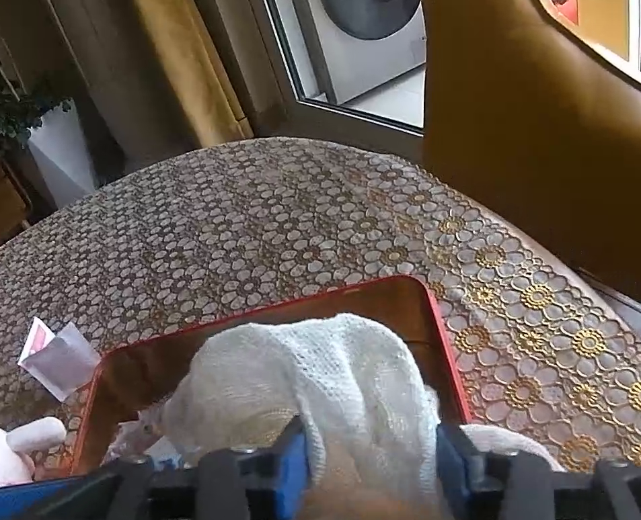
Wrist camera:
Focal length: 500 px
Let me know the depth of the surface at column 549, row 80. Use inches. It's roughly 19 inches from the lens.
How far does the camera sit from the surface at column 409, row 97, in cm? 167 centimetres.
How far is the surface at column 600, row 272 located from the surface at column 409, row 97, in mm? It comes to 1302 millimetres.
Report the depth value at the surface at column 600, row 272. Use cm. Maybe 51 centimetres.
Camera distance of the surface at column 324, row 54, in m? Approximately 1.57 metres.
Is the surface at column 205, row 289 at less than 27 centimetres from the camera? nope
